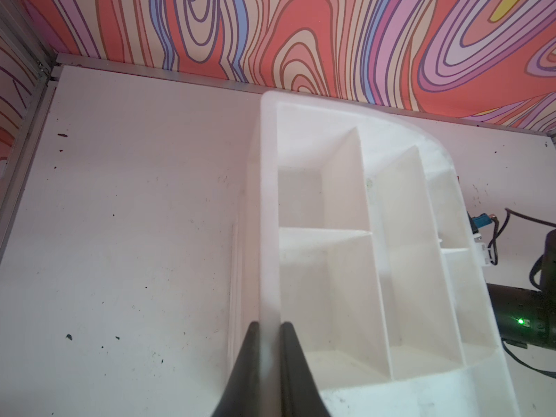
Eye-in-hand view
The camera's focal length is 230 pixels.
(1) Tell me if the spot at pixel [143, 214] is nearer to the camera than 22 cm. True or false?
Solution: false
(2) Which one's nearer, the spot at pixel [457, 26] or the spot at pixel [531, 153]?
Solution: the spot at pixel [457, 26]
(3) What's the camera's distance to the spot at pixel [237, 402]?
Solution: 5.9 cm
